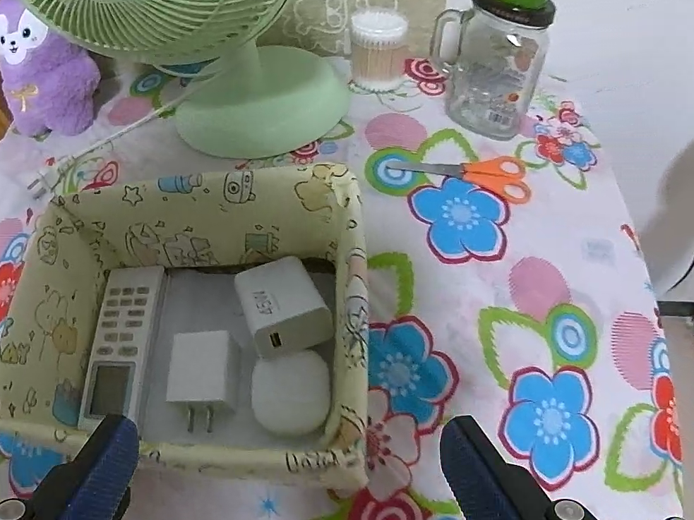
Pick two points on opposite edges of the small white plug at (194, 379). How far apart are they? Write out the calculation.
True size ≈ 4.4 cm
Endpoints: (167, 378), (237, 383)
Size in pixels = sqrt((237 - 167)^2 + (383 - 378)^2) = 70 px
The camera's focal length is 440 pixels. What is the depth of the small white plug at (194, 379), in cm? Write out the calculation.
Distance = focal length * true size / size in pixels = 440 * 4.4 / 70 = 27.7 cm
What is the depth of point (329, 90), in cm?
38.2
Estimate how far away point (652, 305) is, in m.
0.268
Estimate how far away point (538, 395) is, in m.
0.254
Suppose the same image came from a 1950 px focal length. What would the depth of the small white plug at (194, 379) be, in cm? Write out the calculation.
Distance = focal length * true size / size in pixels = 1950 * 4.4 / 70 = 122.6 cm
